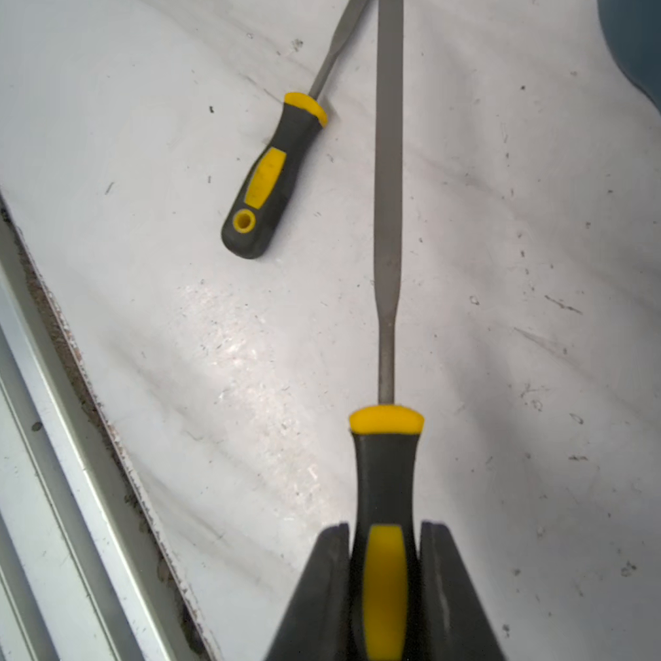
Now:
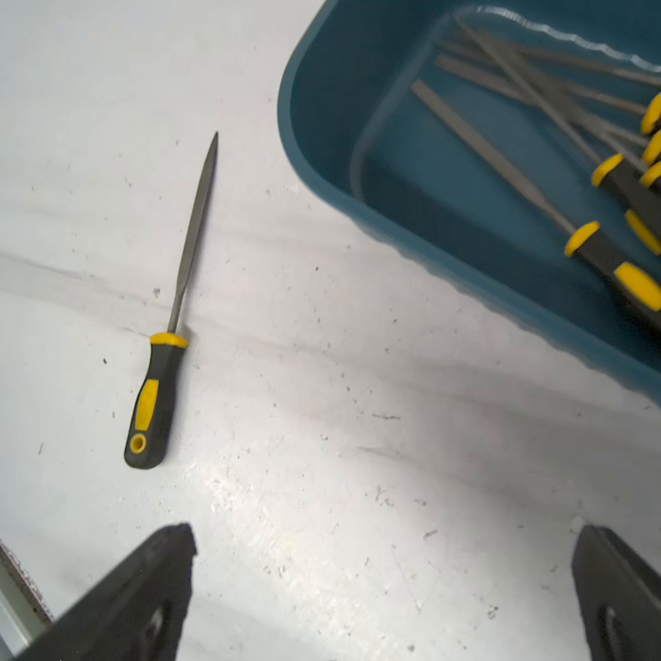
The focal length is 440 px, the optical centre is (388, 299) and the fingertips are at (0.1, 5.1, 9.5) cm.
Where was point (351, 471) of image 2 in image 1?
[498, 352]
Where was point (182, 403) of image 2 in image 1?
[301, 195]
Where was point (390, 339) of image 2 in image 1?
[596, 213]
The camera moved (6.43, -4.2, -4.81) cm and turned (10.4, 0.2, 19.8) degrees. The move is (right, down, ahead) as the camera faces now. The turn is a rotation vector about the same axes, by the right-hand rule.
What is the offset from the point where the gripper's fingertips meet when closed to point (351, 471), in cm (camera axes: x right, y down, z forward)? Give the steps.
Match in image 1: (498, 352)
Lens distortion: small
Corrected for the turn = (498, 352) rotated by (-10.4, -0.2, -19.8) degrees = (525, 392)
Shift in x = 525 - 351 = 174 px
Pixels from centre = 525 - 388 = 137 px
Depth = (focal length × move right - pixels from centre × move ahead) / shift = (440 × 6.43 - 137 × (-4.81)) / 174 = (2829.2 - (-658.97)) / 174 = 3488.17 / 174 = 20.0 cm
Right of the camera ≈ -1.7 cm
Down from the camera ≈ 7.3 cm
From the fingertips = (right, down, depth) - fingertips = (-1.7, 7.3, 20.0) - (0.1, 5.1, 9.5) = (-1.8, 2.2, 10.5) cm
Would closing now pinch that exact spot? no
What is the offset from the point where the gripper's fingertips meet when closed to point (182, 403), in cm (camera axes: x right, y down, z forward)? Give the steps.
Match in image 1: (301, 195)
Lens distortion: small
Corrected for the turn = (301, 195) rotated by (-10.4, -0.2, -19.8) degrees = (285, 310)
Shift in x = 285 - 182 = 103 px
Pixels from centre = 285 - 388 = -103 px
Depth = (focal length × move right - pixels from centre × move ahead) / shift = (440 × 6.43 - (-103) × (-4.81)) / 103 = (2829.2 - 495.43) / 103 = 2333.77 / 103 = 22.7 cm
Right of the camera ≈ -10.6 cm
Down from the camera ≈ 5.0 cm
From the fingertips = (right, down, depth) - fingertips = (-10.6, 5.0, 22.7) - (0.1, 5.1, 9.5) = (-10.7, -0.1, 13.2) cm
Would closing now pinch that exact spot? no
